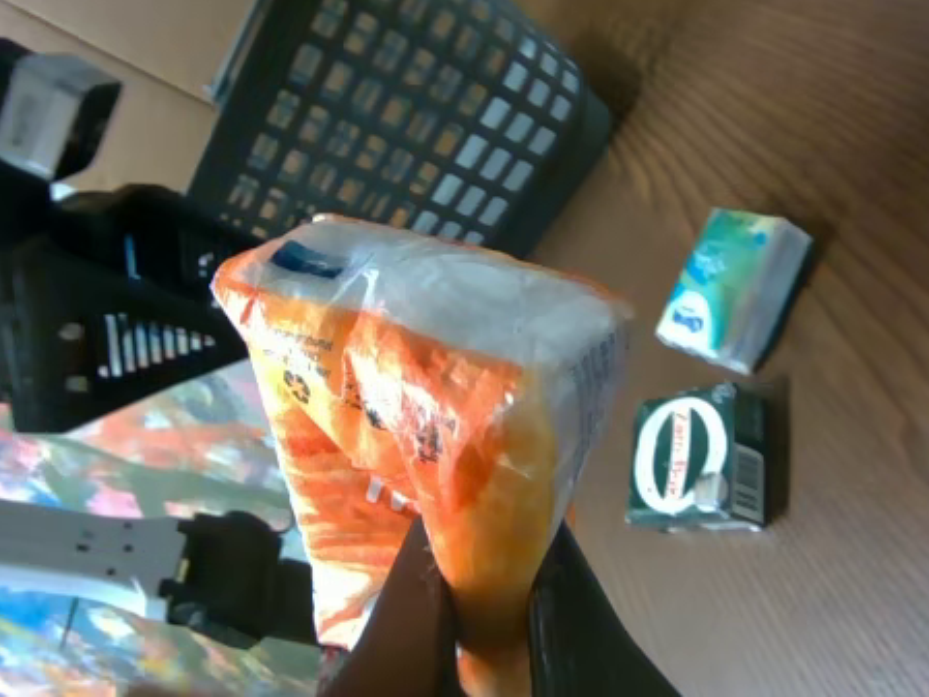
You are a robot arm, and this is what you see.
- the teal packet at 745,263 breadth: 5.2 cm.
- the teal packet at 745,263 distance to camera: 31.6 cm.
